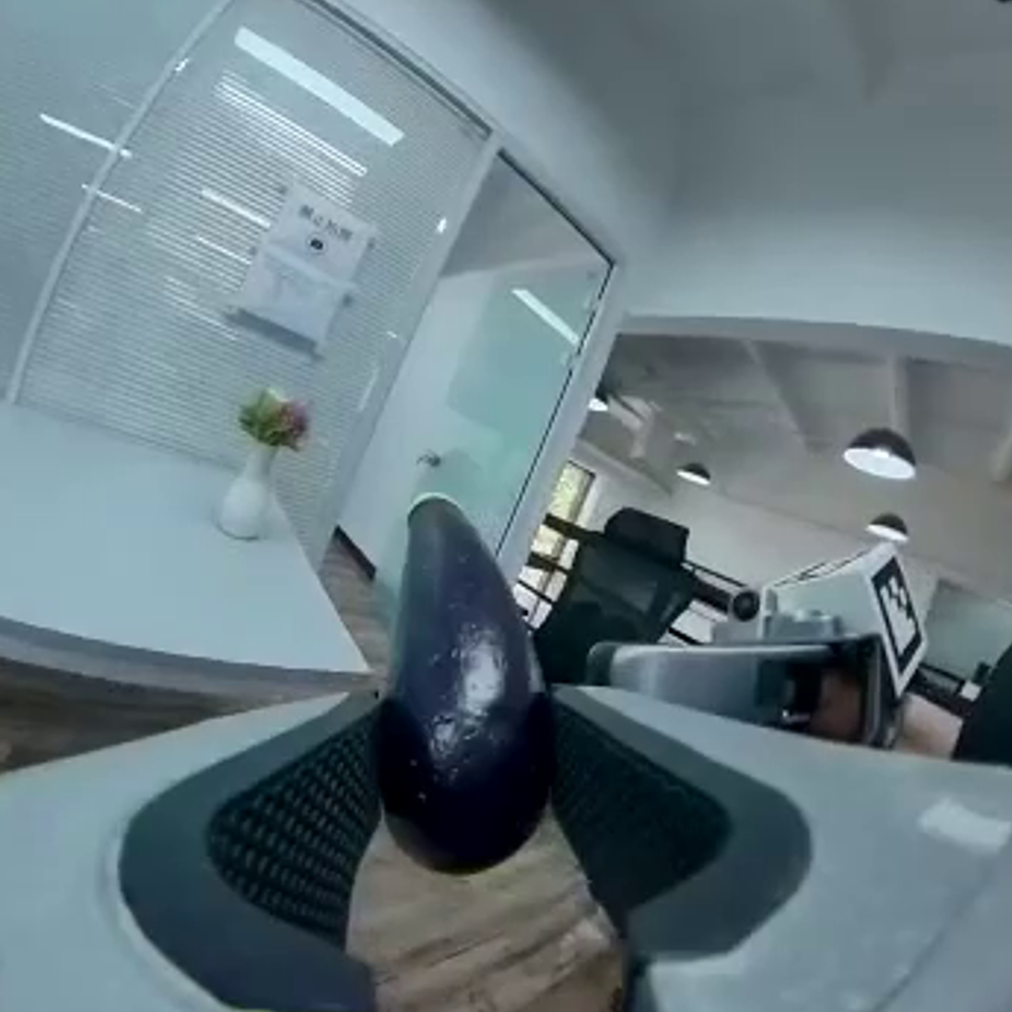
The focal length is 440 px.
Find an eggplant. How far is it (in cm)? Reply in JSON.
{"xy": [459, 684], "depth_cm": 9.8}
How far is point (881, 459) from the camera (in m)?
2.421
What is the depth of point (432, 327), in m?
2.730
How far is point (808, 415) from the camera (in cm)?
413.3
